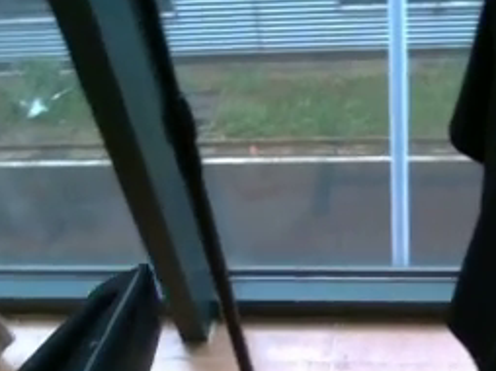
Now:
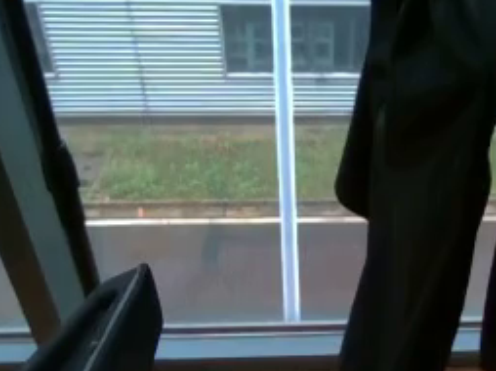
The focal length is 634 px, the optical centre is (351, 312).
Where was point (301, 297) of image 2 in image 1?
[411, 241]
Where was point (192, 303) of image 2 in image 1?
[302, 244]
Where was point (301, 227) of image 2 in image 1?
[412, 166]
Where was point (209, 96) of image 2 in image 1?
[322, 31]
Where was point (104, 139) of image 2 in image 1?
[219, 78]
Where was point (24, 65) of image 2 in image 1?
[145, 7]
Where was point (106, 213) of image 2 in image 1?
[220, 151]
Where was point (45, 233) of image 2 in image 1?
[166, 174]
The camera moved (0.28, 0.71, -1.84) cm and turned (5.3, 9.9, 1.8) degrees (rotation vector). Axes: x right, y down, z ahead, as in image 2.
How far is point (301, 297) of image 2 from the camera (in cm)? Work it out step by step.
In image 1: (411, 241)
Lens distortion: small
With the camera's turn undone = (411, 241) rotated by (-5.3, -9.9, -1.8) degrees = (300, 300)
Shift in y = 300 - 297 = 3 px, too small to triangulate
Estimated depth ~ 146.2 cm
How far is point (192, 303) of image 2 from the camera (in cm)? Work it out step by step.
In image 1: (302, 244)
Lens distortion: small
With the camera's turn undone = (302, 244) rotated by (-5.3, -9.9, -1.8) degrees = (188, 305)
Shift in x = 188 - 192 = -4 px, too small to triangulate
Estimated depth ~ 143.1 cm
